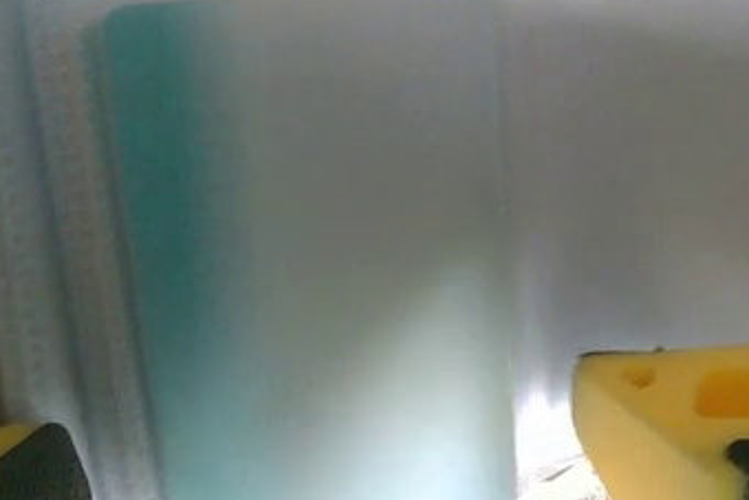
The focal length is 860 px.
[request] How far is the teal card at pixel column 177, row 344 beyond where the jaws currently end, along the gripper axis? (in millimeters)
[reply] 14
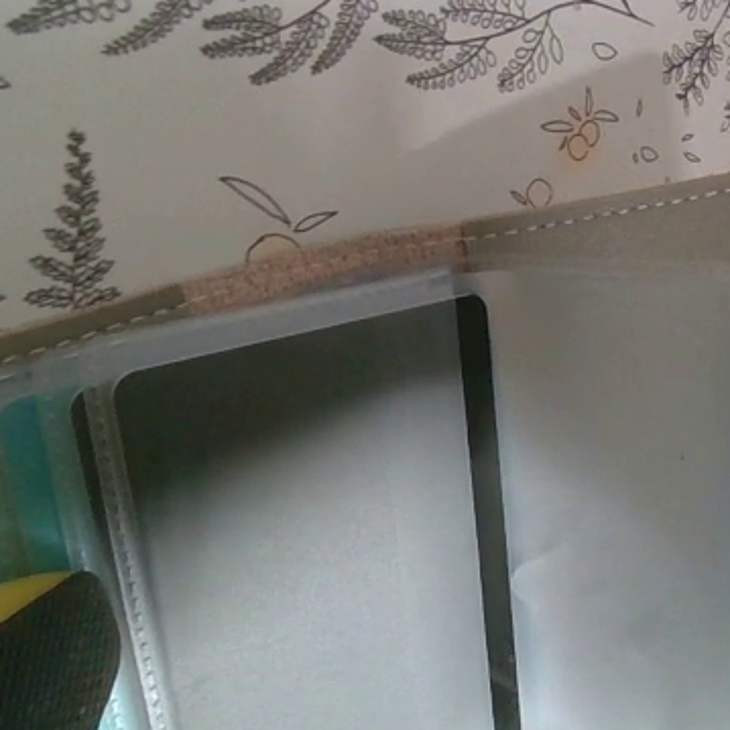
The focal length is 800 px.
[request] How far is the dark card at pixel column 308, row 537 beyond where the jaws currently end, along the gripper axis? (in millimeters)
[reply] 16
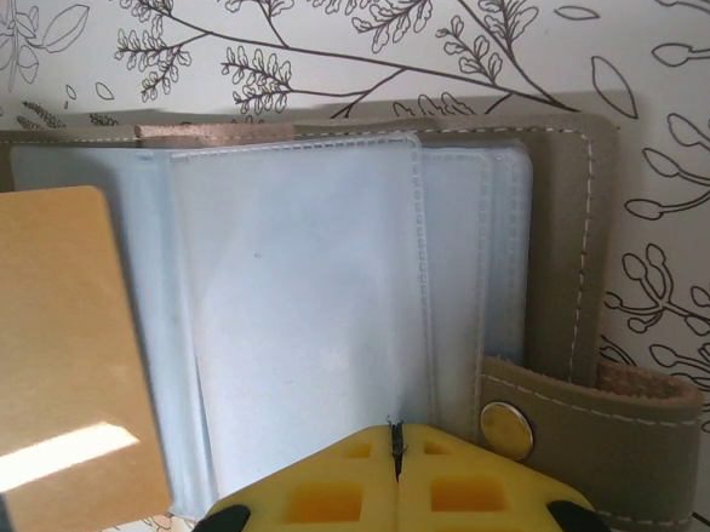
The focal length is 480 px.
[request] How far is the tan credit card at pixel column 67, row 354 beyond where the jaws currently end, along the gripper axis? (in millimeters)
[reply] 18
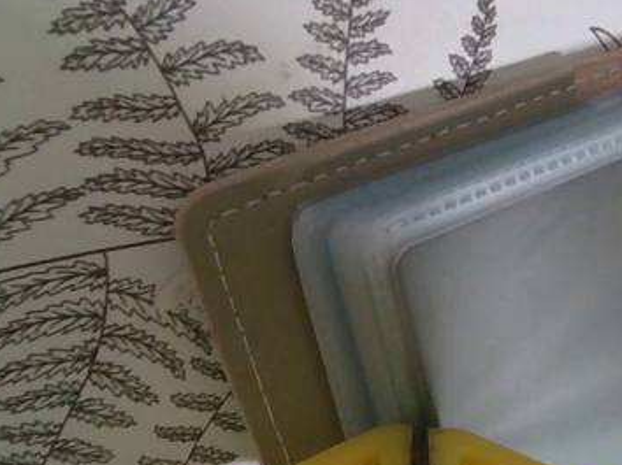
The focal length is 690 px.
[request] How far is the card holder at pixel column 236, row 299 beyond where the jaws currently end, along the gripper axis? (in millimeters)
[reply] 5
